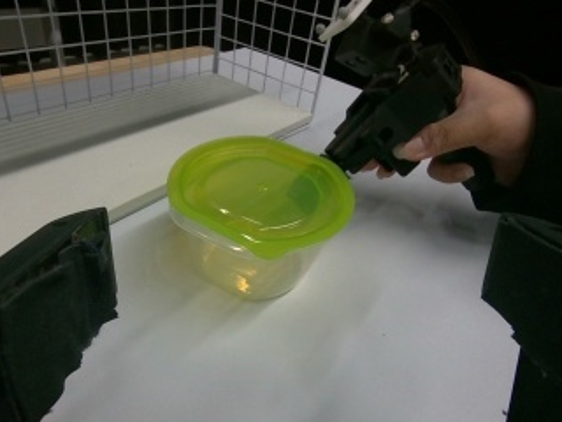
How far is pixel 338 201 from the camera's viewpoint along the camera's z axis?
21.5cm

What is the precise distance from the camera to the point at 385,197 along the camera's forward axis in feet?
1.15

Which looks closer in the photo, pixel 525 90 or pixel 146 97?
pixel 525 90

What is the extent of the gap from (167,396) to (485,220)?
30.5 centimetres

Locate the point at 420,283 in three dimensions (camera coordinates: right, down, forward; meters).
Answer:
(0.096, 0.051, 0.268)

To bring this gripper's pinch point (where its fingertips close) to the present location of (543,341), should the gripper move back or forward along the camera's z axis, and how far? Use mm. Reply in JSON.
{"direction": "back", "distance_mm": 43}

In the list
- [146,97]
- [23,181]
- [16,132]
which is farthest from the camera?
[146,97]

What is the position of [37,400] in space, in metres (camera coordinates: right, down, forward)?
(-0.041, 0.032, 0.061)

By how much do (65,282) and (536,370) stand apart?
88 mm

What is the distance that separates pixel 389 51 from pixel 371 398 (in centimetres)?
20.1

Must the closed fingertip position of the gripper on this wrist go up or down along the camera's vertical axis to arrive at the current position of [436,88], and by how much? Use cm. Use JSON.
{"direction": "up", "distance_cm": 8.3}

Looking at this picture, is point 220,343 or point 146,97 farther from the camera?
point 146,97

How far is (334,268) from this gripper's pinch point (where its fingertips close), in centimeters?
15.8

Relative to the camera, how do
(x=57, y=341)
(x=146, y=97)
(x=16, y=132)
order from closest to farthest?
(x=57, y=341) → (x=16, y=132) → (x=146, y=97)

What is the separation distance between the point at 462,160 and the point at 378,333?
0.14m

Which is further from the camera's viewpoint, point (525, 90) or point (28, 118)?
point (28, 118)

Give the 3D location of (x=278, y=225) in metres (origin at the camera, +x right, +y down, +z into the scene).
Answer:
(-0.002, 0.008, 0.212)

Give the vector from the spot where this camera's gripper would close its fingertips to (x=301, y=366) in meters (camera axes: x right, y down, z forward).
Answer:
(0.006, 0.074, 0.087)

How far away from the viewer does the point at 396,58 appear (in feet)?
0.80

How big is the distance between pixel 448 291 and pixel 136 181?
0.779ft

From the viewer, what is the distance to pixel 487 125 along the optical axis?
0.830 ft

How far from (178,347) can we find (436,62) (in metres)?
0.22

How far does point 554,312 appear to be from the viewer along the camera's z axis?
0.07 meters

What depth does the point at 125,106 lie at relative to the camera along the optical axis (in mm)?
374

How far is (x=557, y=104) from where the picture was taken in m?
0.26

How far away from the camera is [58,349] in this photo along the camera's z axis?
0.07 meters

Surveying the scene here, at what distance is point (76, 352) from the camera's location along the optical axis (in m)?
0.07
